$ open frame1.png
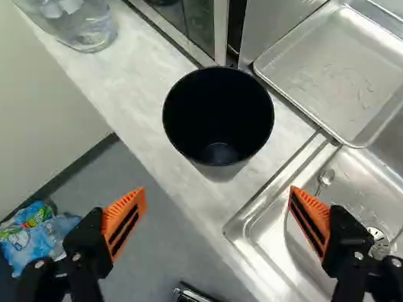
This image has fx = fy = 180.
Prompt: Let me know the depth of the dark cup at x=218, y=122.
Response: 244mm

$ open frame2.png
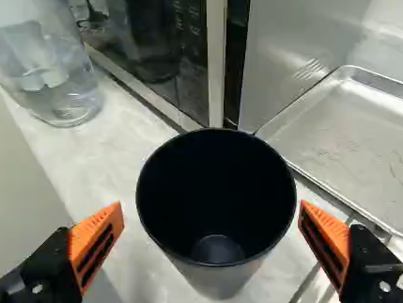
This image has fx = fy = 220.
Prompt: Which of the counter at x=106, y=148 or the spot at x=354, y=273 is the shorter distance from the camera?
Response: The spot at x=354, y=273

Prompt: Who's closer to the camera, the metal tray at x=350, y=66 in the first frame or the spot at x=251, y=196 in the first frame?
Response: The spot at x=251, y=196 in the first frame

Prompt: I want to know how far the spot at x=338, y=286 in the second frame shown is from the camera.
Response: 121mm

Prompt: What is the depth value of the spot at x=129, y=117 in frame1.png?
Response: 344mm

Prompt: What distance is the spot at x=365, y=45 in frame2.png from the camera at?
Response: 451mm

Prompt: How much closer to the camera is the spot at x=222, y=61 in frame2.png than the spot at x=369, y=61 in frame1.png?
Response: 123mm

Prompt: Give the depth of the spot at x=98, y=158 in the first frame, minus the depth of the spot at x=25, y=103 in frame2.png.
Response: 846mm

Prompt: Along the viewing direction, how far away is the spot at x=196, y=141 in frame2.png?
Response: 157mm

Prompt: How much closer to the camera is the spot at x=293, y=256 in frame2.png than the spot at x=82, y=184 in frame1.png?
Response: 948mm

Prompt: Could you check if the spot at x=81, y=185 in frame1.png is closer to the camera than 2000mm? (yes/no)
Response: Yes

